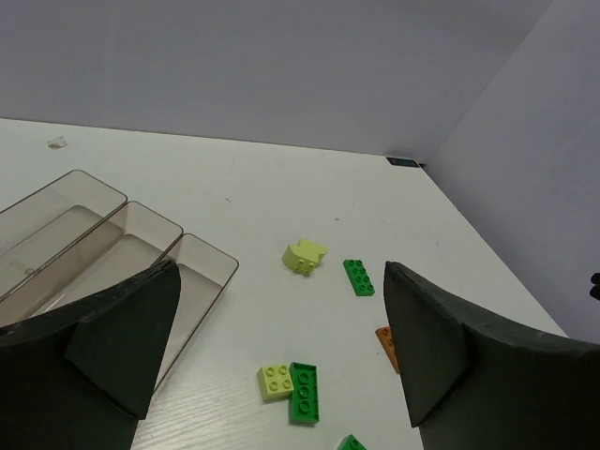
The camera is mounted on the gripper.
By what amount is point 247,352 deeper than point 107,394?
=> around 0.346 metres
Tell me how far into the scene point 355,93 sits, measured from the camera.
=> around 0.758 metres
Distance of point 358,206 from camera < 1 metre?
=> yep
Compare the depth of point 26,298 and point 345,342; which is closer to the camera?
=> point 26,298
